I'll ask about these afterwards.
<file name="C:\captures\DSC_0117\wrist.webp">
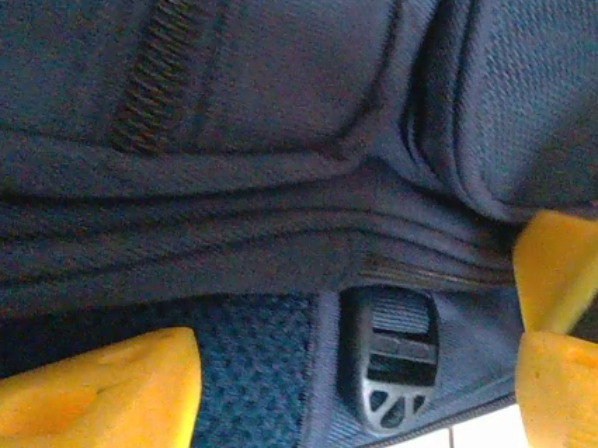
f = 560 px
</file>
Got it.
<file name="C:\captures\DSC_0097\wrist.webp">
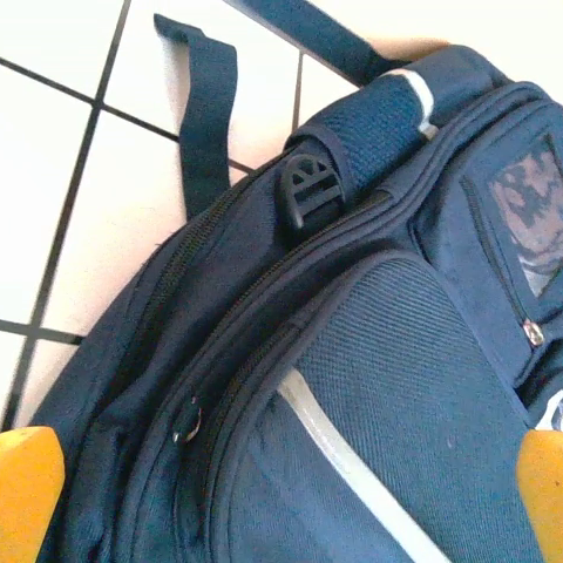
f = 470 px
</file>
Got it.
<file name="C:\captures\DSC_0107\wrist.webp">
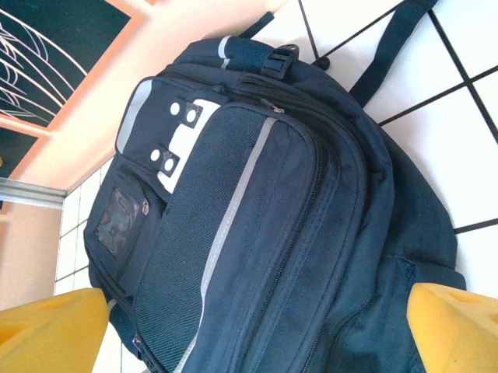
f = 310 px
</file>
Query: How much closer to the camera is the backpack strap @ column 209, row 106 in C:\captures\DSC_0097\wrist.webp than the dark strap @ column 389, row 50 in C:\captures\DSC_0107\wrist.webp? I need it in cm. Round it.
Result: 4
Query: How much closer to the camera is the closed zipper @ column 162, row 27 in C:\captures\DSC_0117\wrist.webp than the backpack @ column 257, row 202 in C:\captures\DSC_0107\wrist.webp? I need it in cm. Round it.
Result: 15
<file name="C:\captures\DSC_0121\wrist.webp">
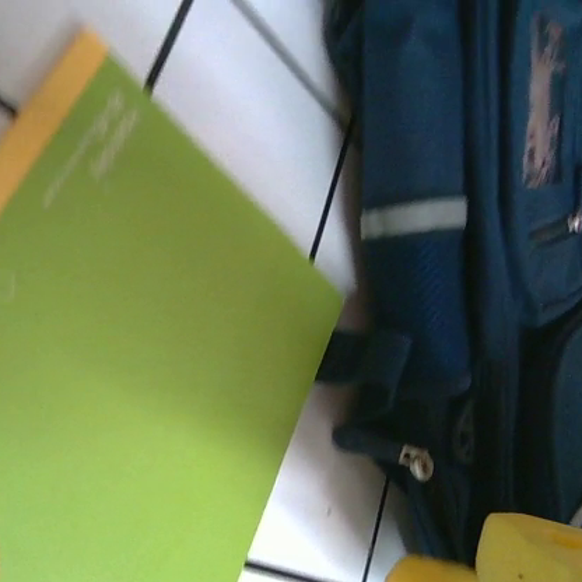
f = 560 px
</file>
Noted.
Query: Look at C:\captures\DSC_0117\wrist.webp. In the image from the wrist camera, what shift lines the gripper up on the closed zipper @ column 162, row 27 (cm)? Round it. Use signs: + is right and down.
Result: -2, -6
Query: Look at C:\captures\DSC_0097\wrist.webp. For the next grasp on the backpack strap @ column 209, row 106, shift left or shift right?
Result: left
